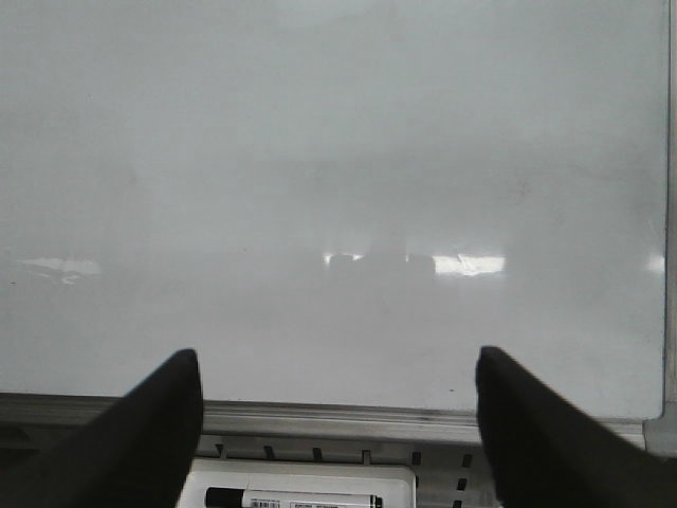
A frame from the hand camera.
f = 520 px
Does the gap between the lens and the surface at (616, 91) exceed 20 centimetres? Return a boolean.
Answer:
true
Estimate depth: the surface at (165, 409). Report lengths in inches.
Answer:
3.4 inches.
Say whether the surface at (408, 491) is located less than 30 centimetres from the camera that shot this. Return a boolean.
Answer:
false
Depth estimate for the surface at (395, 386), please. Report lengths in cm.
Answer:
The camera is 30.3 centimetres from the surface at (395, 386).
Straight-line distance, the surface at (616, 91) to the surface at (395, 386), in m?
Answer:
0.204 metres or so.
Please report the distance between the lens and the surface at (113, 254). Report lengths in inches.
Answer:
Approximately 12.4 inches.
